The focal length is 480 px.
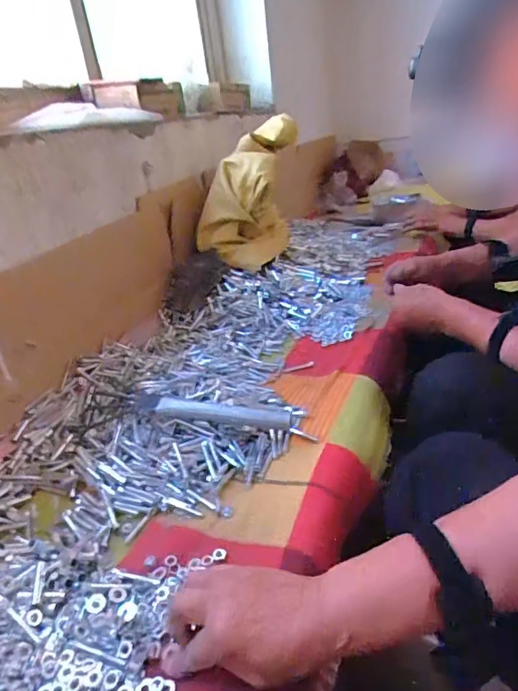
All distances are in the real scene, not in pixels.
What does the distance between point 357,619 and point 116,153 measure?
88.5cm

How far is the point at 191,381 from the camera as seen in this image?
74.2 cm

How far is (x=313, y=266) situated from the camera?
1285 millimetres

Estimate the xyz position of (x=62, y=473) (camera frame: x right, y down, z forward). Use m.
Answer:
(-0.267, 0.174, 0.649)

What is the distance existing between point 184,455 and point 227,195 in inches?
27.35

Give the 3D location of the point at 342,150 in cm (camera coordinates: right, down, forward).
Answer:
(37.4, -87.8, 215.4)

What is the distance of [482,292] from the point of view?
3.339ft

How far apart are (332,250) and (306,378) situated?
752mm

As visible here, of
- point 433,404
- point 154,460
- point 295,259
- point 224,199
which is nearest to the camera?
point 154,460

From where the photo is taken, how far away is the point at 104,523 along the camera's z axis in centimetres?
55.8

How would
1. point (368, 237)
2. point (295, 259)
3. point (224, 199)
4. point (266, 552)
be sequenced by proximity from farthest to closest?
1. point (368, 237)
2. point (295, 259)
3. point (224, 199)
4. point (266, 552)

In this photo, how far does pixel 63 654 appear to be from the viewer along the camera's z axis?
0.41m

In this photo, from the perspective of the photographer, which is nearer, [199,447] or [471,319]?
[199,447]

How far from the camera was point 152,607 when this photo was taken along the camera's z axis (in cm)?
44.5

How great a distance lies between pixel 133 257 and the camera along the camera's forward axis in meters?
0.99

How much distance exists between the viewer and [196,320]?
3.404ft

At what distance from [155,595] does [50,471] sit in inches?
10.91

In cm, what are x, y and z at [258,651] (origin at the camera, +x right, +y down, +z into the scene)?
(0.0, 21.8, 34.1)

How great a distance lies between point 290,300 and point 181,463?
522 mm

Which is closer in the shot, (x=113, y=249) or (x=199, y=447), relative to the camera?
(x=199, y=447)

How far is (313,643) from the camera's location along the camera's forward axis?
344mm

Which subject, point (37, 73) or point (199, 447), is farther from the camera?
point (37, 73)

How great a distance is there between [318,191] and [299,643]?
203.4 centimetres
